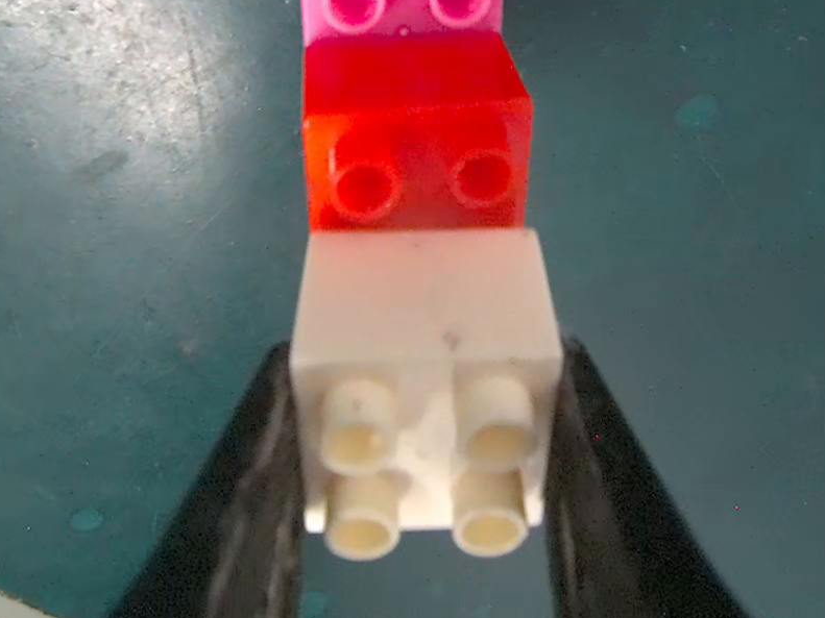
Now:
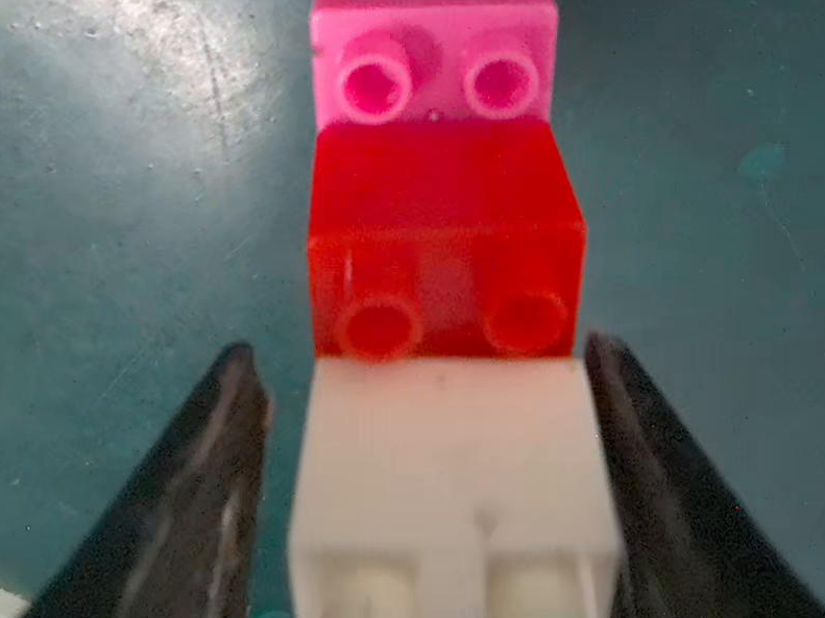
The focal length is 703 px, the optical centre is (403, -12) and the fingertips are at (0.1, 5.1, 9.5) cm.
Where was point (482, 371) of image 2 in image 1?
[450, 236]
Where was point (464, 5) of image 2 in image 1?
out of view
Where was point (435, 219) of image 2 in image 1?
[408, 101]
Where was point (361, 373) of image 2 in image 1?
[348, 238]
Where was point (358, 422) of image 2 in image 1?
[347, 272]
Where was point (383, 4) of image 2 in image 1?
out of view
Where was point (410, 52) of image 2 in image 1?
out of view
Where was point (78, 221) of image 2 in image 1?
[58, 197]
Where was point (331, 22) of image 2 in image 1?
out of view
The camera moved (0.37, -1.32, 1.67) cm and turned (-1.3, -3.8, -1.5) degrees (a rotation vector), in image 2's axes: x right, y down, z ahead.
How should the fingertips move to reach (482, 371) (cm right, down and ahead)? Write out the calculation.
Match in image 1: (450, 236)
Lens distortion: small
Corrected for the turn = (450, 236) rotated by (1.3, 3.8, 1.5) degrees = (490, 221)
Parallax in y = 221 - 371 = -150 px
Pixels from centre = 221 - (-12) = 233 px
Depth = (focal length * move down - pixels from centre * move ahead) / parallax = (703 * (-1.32) - 233 * 1.67) / (-150) = (-927.96 - 389.11) / (-150) = -1317.07 / (-150) = 8.8 cm
Right of the camera: about 1.0 cm
Down from the camera: about 4.5 cm
From the fingertips = (right, down, depth) - fingertips = (1.0, 4.5, 8.8) - (0.1, 5.1, 9.5) = (0.9, -0.6, -0.7) cm
Between the fingers? yes
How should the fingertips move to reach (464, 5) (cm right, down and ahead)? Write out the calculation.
Match in image 1: out of view, so can't triangulate
Estimated depth: about 10.4 cm
Right of the camera = (x - centre x) * depth / focal length = (464 - 403) * 10.4 / 703 = 0.9 cm
Down from the camera = (y - centre y) * depth / focal length = (5 - (-12)) * 10.4 / 703 = 0.3 cm
From the fingertips = (right, down, depth) - fingertips = (0.9, 0.3, 10.4) - (0.1, 5.1, 9.5) = (0.8, -4.8, 0.9) cm
Between the fingers? no
